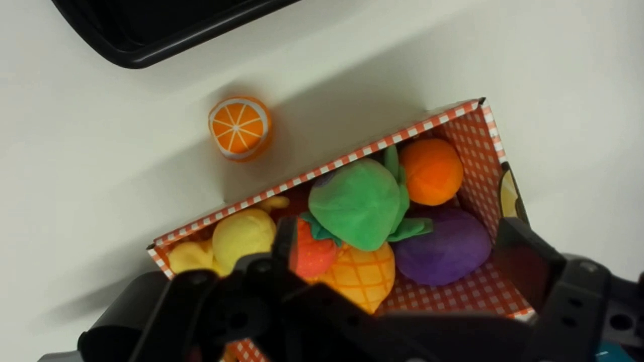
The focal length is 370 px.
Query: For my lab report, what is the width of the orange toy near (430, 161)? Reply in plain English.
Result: A grasp on the orange toy near (430, 161) requires a jaw opening of about 45 mm.
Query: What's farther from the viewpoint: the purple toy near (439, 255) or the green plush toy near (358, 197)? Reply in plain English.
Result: Comparing the green plush toy near (358, 197) and the purple toy near (439, 255), the more distant object is the purple toy.
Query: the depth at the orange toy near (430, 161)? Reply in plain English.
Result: The distance from the camera to the orange toy near (430, 161) is 296 mm.
